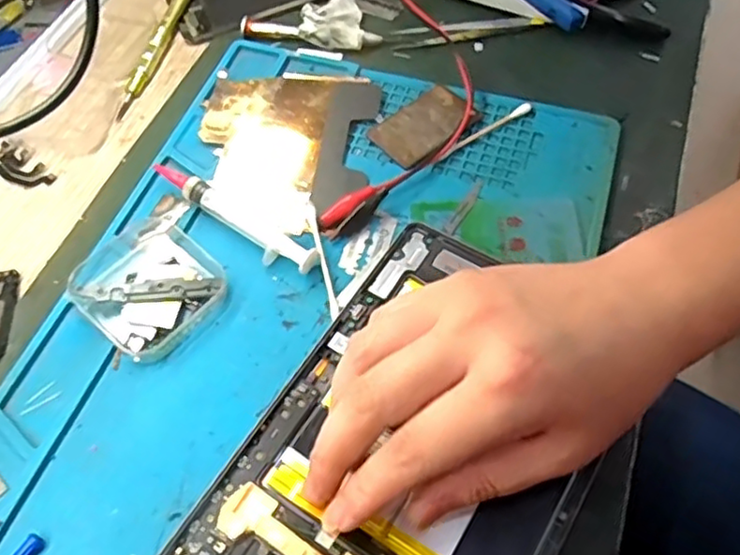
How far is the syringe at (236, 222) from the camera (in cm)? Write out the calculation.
Edges: (152, 166), (312, 267)
Real span: about 10.1 cm
Span in pixels = sqrt((312 - 152)^2 + (267 - 166)^2) = 189 px
Focal length: about 650 px
Depth = focal length * real span / span in pixels = 650 * 10.1 / 189 = 34.7 cm
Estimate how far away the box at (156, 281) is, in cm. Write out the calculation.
Edges: (106, 339), (200, 246)
Real span: about 6.6 cm
Span in pixels = sqrt((200 - 106)^2 + (339 - 246)^2) = 132 px
Depth = focal length * real span / span in pixels = 650 * 6.6 / 132 = 32.5 cm
